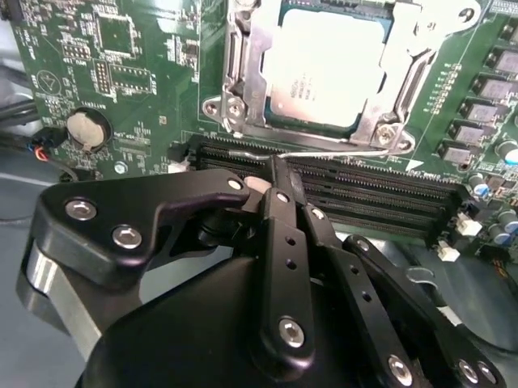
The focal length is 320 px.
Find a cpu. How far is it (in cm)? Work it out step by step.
Pixel: (324, 68)
Opposite edges: (271, 58), (380, 78)
Size in the image = sqrt((380 - 271)^2 + (78 - 58)^2) = 111 px
Actual size: about 4.6 cm
Distance from the camera = focal length * actual size / size in the image = 320 * 4.6 / 111 = 13.3 cm
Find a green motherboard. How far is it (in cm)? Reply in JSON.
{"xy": [138, 73], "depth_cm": 15.3}
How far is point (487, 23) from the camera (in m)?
0.121
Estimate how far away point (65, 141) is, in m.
0.181
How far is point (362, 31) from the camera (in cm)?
12.2
